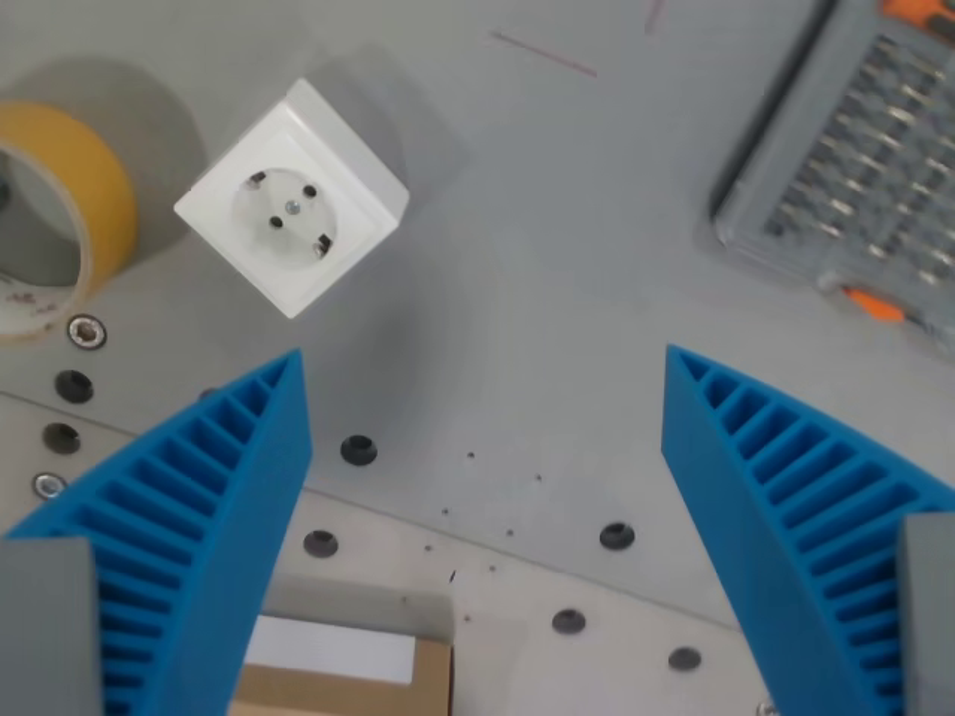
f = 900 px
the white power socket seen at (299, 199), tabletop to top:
2.0 in
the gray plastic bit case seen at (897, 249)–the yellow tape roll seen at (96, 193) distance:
12.8 in
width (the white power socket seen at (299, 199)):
2.8 in
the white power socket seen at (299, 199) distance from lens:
14.0 in
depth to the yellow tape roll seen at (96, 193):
13.9 in
